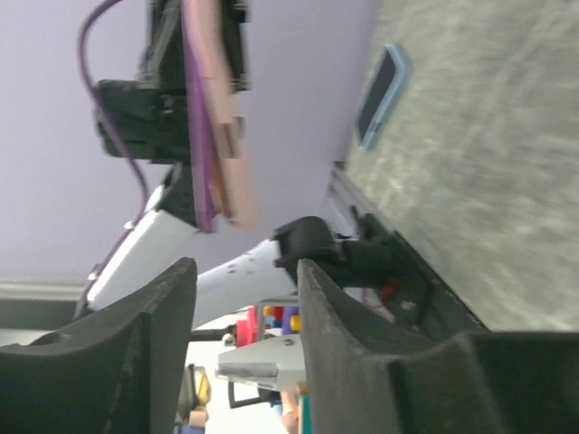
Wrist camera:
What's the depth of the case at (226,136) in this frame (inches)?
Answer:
7.9 in
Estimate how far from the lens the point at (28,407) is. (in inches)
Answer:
1.7 in
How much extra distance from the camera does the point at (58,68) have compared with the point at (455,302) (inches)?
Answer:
8.6 in
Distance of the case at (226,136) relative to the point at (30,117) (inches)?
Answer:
24.5 in
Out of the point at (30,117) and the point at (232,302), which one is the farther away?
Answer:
The point at (30,117)
